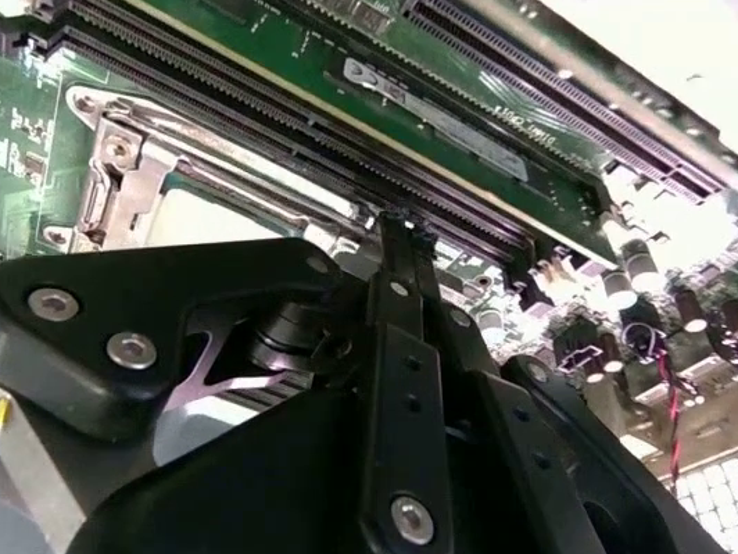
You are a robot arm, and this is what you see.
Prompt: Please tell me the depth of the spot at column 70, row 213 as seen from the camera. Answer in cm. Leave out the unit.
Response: 17.0

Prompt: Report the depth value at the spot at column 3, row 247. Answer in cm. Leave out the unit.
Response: 18.4

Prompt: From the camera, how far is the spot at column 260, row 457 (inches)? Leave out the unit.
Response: 2.7

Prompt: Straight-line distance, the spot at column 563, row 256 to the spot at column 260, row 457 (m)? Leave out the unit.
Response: 0.109

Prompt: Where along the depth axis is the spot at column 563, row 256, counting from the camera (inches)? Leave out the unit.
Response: 5.9

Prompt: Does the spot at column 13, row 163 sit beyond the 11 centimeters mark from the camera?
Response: yes

